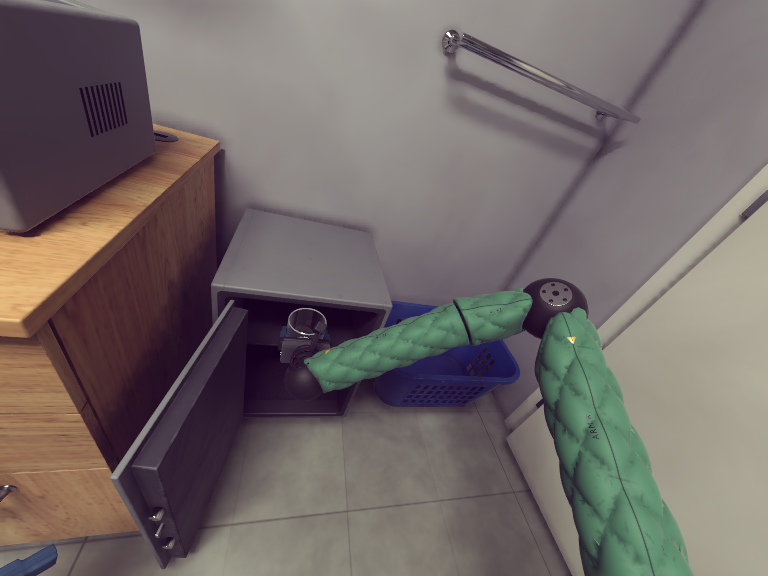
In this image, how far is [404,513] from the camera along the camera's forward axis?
0.876 meters

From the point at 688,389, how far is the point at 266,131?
125.8 centimetres

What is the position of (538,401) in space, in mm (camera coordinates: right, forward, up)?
(593, 1114, -435)

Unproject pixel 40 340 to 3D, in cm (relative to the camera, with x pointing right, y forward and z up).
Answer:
(-36.0, 30.5, -5.5)

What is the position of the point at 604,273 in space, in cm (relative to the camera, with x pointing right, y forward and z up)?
(72.5, 95.5, 4.8)

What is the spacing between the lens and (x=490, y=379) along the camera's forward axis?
3.444 ft

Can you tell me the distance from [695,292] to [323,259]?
929 mm

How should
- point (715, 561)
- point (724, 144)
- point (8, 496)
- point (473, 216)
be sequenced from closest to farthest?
point (8, 496), point (715, 561), point (724, 144), point (473, 216)

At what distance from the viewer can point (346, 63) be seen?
75.7 cm

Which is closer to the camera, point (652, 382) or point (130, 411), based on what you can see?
point (130, 411)

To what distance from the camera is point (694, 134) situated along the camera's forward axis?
781mm

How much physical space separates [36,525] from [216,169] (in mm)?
880

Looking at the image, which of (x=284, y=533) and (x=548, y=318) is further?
(x=284, y=533)

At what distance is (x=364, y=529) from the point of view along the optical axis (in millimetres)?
816

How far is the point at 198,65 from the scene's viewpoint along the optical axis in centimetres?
71.1

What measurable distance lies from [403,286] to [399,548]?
86.5 cm

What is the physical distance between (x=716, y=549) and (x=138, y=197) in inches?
51.37

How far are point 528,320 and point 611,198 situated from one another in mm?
751

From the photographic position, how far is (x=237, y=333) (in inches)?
23.89

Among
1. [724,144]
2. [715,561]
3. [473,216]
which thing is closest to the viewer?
[715,561]

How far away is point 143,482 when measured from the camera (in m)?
0.407

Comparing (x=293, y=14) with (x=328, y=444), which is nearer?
(x=293, y=14)

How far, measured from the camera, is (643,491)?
13.43 inches
